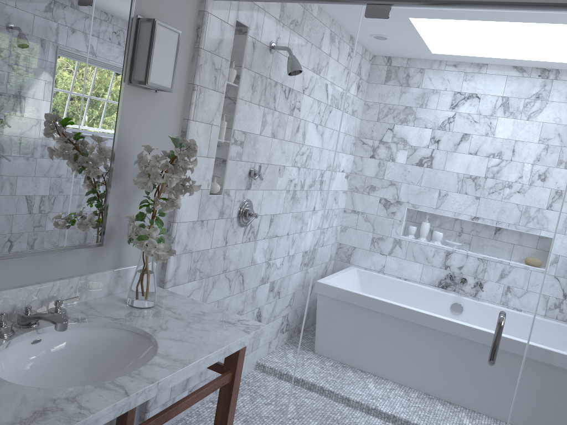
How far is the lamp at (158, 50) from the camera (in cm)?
197.1
